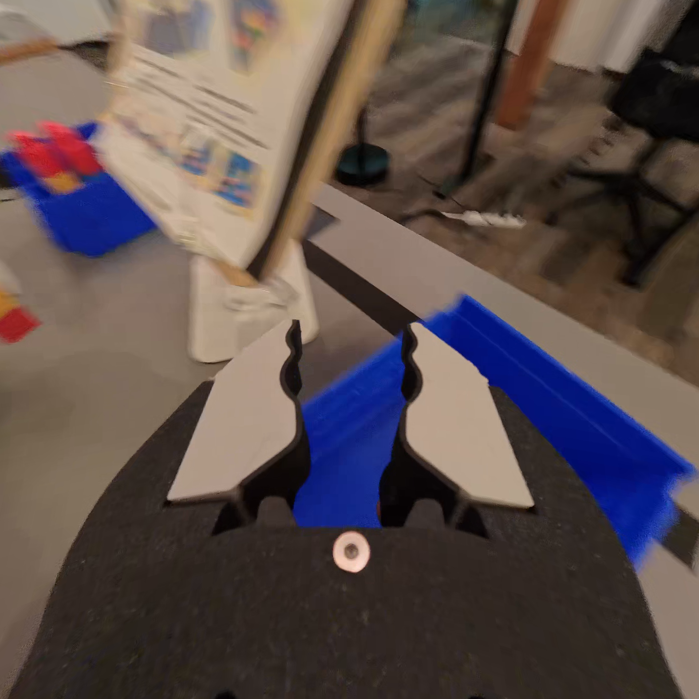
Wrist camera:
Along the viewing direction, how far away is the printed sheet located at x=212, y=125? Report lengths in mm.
Approximately 236mm
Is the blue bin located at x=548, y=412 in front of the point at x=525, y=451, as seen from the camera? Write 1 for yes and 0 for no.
0
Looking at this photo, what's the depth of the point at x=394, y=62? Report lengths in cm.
Approximately 288.0cm
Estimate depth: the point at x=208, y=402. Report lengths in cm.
Approximately 8.3cm
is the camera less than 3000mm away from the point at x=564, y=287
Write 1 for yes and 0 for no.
1
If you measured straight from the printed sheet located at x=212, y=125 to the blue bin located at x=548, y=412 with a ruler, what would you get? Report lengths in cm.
Approximately 38.7cm
